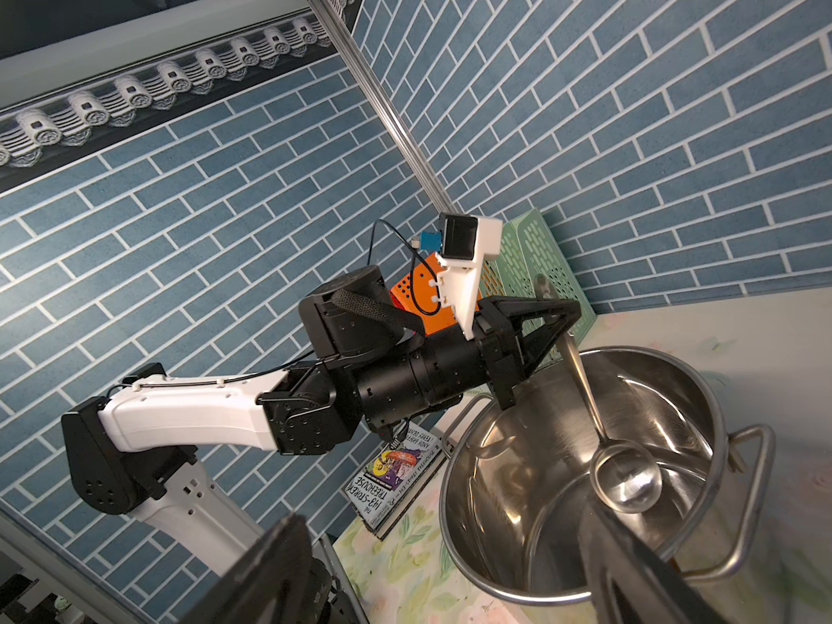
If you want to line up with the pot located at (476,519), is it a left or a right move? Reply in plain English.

To bring the tool in line with the pot located at (476,519), nudge it right.

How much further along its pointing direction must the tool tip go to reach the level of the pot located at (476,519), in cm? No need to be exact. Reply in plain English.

Ignoring sideways offset, the pot located at (476,519) is ahead of the fingertips along the gripper's pointing direction by 18 cm.

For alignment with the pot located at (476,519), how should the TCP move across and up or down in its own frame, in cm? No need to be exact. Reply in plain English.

The alignment correction needed for the pot located at (476,519) in the end effector's frame is 4 cm to the right and 25 cm down.

